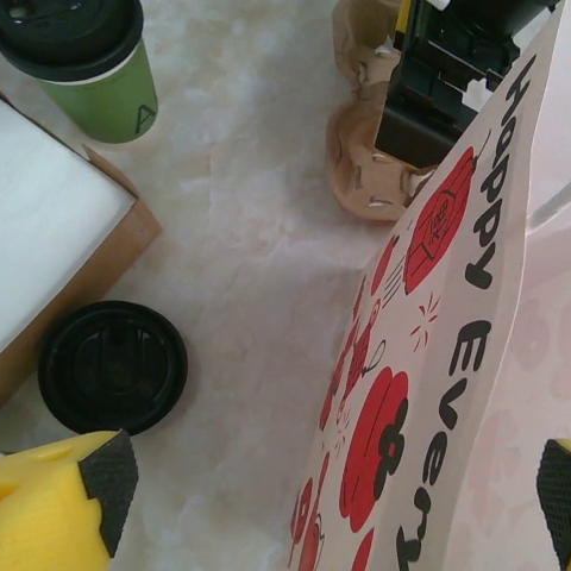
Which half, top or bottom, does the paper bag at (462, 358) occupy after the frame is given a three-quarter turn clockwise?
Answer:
Top.
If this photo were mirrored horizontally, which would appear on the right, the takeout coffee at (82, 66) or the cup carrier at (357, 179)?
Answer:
The takeout coffee.
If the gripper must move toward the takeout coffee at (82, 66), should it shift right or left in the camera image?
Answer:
Left.
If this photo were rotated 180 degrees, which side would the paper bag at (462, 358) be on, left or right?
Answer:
Left.
